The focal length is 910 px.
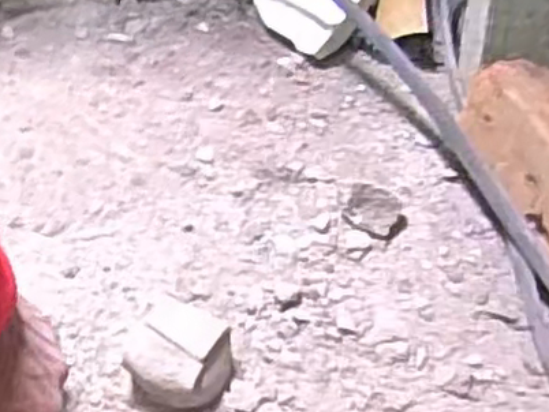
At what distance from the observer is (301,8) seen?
795 millimetres

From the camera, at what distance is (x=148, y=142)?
2.289 feet

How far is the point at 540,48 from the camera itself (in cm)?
71.5

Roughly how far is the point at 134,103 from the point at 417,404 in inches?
12.76

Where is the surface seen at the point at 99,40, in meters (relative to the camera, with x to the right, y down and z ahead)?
(-0.151, -0.143, 0.773)

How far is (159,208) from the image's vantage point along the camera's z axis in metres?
0.65

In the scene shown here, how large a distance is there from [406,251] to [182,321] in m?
0.18

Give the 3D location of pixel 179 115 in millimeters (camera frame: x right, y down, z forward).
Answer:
(-76, -72, 722)

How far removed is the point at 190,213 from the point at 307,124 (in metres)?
0.13

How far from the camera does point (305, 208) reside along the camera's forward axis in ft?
2.17

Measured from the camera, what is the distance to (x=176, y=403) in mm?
526

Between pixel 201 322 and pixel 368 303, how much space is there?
122 millimetres

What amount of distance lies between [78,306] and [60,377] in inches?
4.82

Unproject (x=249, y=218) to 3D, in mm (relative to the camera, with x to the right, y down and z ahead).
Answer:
(-18, 8, 651)

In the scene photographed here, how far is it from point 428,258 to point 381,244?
0.03m

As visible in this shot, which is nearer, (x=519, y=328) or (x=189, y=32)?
(x=519, y=328)

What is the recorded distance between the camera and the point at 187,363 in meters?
0.52

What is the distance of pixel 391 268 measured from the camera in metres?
0.63

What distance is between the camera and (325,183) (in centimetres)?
67.5
